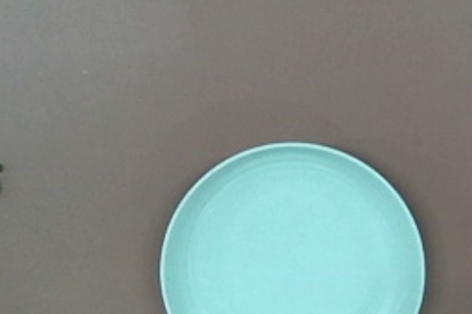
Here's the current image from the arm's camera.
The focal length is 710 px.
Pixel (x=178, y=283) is 1.8 cm above the tabletop.
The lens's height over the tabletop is 54.6 cm.
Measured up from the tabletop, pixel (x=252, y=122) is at 0.0 cm.
